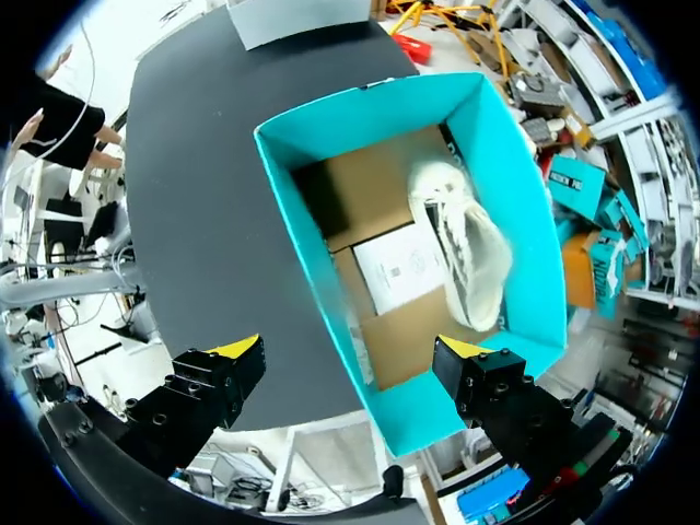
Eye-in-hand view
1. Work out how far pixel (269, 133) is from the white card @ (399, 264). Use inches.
10.0
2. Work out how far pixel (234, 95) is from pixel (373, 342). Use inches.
20.5
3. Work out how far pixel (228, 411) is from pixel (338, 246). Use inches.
11.3
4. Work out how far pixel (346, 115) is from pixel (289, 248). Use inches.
8.2
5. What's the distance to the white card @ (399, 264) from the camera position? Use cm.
34.8
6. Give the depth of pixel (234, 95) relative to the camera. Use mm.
322
